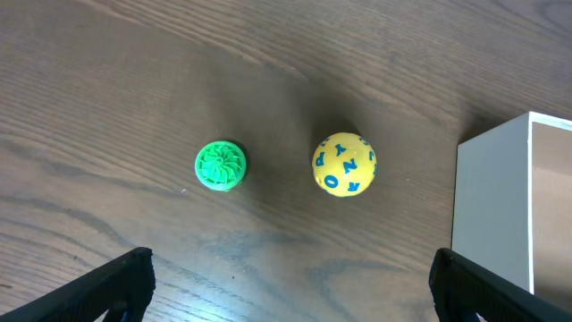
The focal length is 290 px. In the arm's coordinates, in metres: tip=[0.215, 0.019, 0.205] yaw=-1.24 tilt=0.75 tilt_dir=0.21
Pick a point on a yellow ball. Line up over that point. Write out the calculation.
Yellow ball: at (344, 161)
Going straight down, the gripper lands at: (264, 251)
Gap right in the image ≈ 0.069 m
Gap up in the image ≈ 0.082 m
Image right, in the arm's axes = (cos(yaw), sin(yaw)) = (cos(-1.24), sin(-1.24)) = (0.325, -0.946)
Image up, in the arm's axes = (-sin(yaw), cos(yaw)) = (0.946, 0.325)
Move = gap right * image right + gap up * image up = 0.069 * (0.325, -0.946) + 0.082 * (0.946, 0.325) = (0.100, -0.039) m
Goal = tip + move = (0.215, 0.019) + (0.100, -0.039) = (0.315, -0.020) m
Length of the move = sqrt(0.100^2 + (-0.039)^2) = 0.107 m
Already lined up (within 0.02 m)? 0.107 >= 0.02, so no
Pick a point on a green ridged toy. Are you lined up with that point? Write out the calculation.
Green ridged toy: at (221, 159)
Going straight down, the gripper lands at: (264, 251)
Gap right in the image ≈ -0.048 m
Gap up in the image ≈ 0.089 m
Image right, in the arm's axes = (cos(yaw), sin(yaw)) = (cos(-1.24), sin(-1.24)) = (0.325, -0.946)
Image up, in the arm's axes = (-sin(yaw), cos(yaw)) = (0.946, 0.325)
Move = gap right * image right + gap up * image up = -0.048 * (0.325, -0.946) + 0.089 * (0.946, 0.325) = (0.069, 0.074) m
Goal = tip + move = (0.215, 0.019) + (0.069, 0.074) = (0.284, 0.093) m
Length of the move = sqrt(0.069^2 + 0.074^2) = 0.101 m
Lined up (within 0.02 m)? 0.101 >= 0.02, so no
